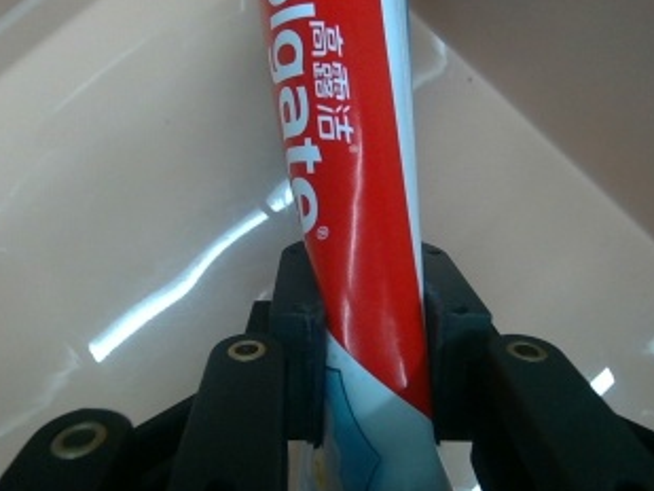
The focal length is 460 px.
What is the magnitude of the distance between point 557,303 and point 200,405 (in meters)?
0.147

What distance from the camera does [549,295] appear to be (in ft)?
0.549

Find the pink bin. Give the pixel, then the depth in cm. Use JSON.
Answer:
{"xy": [62, 206], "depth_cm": 17.3}

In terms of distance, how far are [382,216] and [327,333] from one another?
0.072 feet

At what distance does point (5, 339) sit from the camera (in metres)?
0.166

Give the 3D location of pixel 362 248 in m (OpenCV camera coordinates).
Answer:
(0.006, 0.001, 0.078)

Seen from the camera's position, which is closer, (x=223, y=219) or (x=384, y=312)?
(x=384, y=312)

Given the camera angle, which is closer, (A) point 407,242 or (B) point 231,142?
(A) point 407,242

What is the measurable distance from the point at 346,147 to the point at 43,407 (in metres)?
0.152

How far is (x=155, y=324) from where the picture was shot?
0.540 feet

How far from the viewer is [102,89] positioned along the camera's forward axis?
179 mm

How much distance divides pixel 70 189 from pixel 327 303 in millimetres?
140

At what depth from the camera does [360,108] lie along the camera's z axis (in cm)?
7.9

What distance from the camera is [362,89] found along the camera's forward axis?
0.260 feet

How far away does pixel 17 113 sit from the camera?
0.587 feet

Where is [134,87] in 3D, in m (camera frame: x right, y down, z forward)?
(-0.076, -0.062, 0.179)

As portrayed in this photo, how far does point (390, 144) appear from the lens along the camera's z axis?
0.263ft

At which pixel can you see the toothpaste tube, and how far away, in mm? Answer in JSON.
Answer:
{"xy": [362, 238], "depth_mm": 78}

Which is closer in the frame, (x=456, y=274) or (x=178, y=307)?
(x=456, y=274)
